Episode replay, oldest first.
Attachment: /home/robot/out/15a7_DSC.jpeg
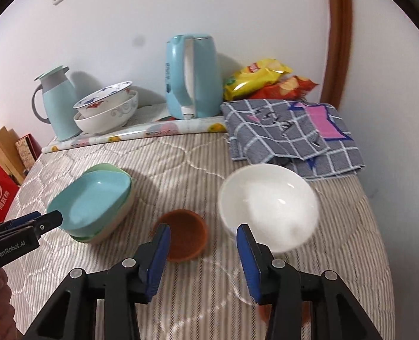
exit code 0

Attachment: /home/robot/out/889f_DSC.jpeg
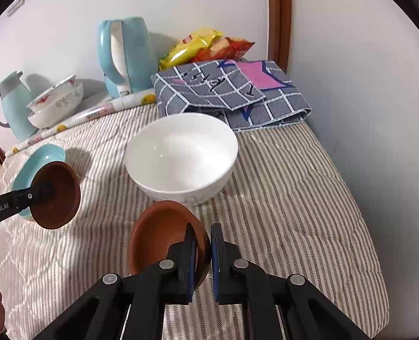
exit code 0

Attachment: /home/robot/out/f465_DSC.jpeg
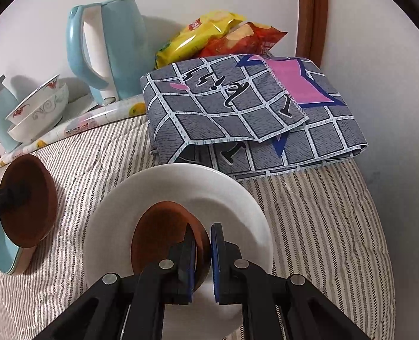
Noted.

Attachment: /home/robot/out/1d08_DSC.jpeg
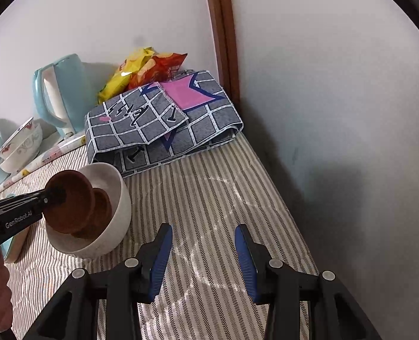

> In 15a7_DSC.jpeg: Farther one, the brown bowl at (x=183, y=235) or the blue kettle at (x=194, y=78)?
The blue kettle
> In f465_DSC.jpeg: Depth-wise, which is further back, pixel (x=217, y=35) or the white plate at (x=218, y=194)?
Pixel (x=217, y=35)
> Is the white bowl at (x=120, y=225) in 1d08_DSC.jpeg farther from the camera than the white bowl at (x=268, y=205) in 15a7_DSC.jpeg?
No
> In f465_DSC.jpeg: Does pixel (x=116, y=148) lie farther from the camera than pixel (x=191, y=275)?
Yes
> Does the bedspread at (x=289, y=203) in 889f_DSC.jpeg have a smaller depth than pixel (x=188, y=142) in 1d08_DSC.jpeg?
Yes
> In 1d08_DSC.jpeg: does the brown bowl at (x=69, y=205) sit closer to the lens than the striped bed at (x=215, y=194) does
Yes
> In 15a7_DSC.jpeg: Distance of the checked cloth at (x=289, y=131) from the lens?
321 mm
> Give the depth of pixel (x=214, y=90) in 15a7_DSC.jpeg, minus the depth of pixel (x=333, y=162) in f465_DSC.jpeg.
199 mm
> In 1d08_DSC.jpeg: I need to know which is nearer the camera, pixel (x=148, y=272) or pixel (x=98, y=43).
Pixel (x=148, y=272)
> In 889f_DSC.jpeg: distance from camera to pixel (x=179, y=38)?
430 mm
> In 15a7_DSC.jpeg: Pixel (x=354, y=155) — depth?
268 mm
